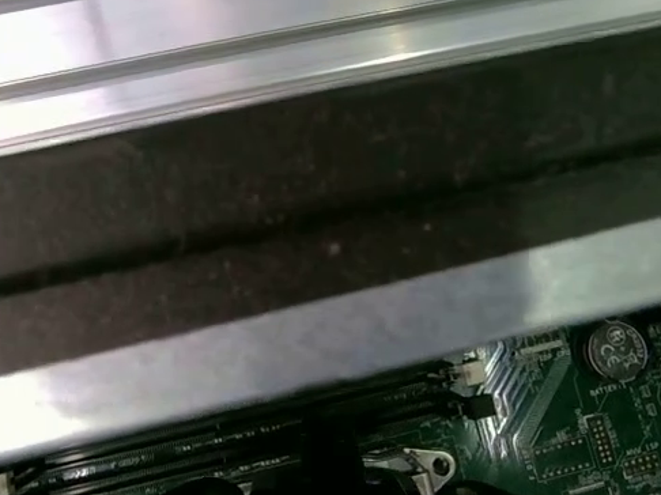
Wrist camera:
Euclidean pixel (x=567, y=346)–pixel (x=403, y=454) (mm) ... 68
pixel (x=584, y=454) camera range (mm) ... 186
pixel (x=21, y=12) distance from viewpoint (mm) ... 204
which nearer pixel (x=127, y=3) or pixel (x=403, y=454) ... pixel (x=403, y=454)
